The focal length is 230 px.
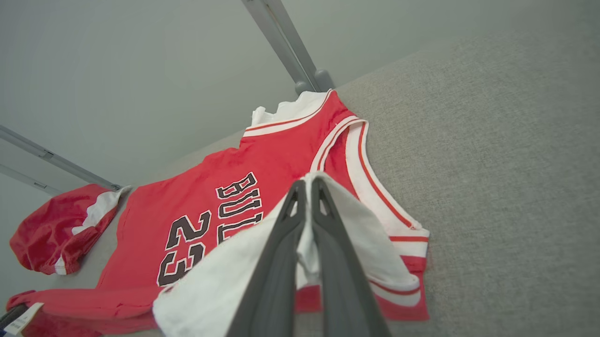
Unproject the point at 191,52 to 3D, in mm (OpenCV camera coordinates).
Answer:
(-284, -304, 598)

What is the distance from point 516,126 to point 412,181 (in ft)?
0.31

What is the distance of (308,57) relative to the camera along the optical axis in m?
0.62

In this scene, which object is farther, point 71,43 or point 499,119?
point 71,43

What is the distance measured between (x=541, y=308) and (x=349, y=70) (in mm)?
633

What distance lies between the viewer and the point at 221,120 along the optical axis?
760 mm

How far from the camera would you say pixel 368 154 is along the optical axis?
23.4 centimetres

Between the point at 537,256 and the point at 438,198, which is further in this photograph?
the point at 438,198

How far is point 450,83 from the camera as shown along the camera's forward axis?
0.788 feet

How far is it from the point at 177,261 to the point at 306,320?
19.0 centimetres

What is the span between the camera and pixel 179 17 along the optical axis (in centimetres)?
53.8

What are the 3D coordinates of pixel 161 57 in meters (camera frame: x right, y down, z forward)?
(-0.367, -0.294, 0.606)

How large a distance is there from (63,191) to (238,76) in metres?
0.86

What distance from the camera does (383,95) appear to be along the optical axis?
0.922 feet

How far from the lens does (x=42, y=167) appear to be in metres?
0.84

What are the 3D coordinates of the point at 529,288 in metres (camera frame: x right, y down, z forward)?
(0.133, 0.070, 0.125)

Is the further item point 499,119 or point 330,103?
point 330,103

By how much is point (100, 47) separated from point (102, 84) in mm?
121

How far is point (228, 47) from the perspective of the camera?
1.944 ft

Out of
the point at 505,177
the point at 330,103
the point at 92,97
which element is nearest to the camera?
the point at 505,177

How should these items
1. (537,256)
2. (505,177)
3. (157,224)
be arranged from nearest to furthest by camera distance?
(537,256)
(505,177)
(157,224)

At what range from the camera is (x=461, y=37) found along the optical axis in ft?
0.90

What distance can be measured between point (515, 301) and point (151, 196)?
19.46 inches
